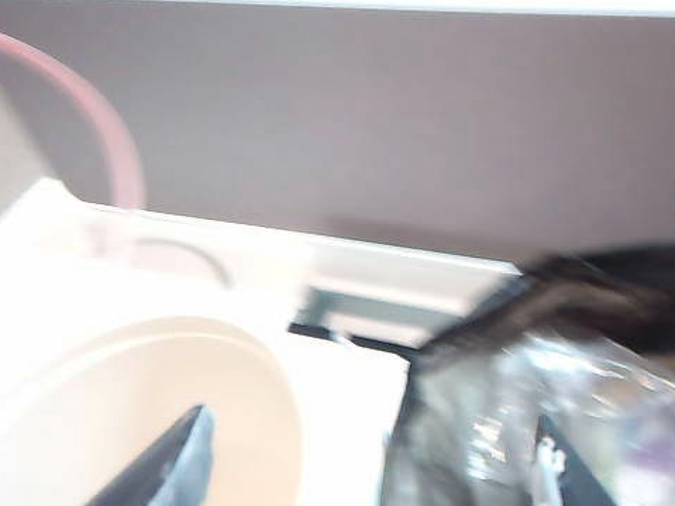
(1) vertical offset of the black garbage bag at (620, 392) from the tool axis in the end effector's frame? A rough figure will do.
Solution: You'd move 19 centimeters down.
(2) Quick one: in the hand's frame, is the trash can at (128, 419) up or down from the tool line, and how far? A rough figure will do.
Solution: Go 30 centimeters down.
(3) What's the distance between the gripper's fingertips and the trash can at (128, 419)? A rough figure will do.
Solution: Around 44 centimeters, I'd say.
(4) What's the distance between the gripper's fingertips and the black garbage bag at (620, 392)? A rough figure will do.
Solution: Around 27 centimeters, I'd say.
